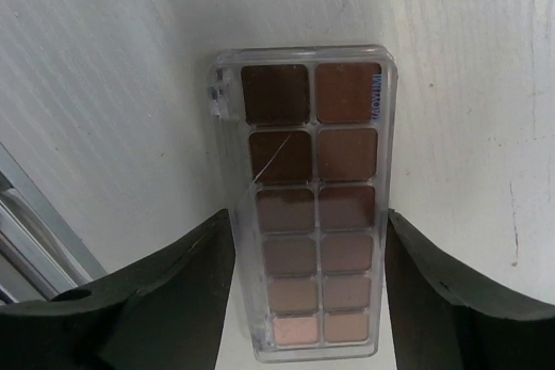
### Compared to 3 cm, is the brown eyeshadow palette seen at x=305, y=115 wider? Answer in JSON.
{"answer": true}

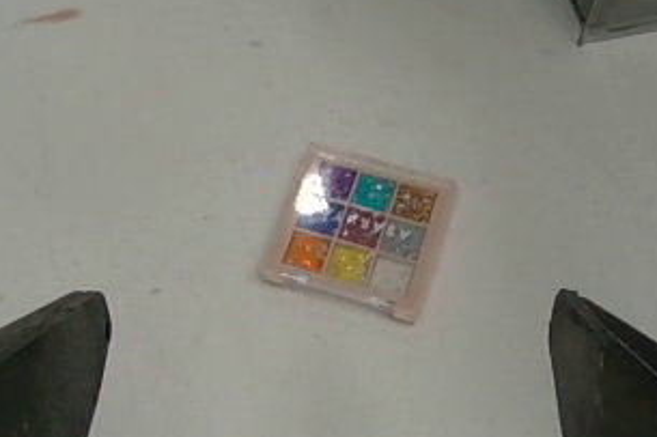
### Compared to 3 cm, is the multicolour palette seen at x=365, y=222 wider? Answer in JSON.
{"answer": true}

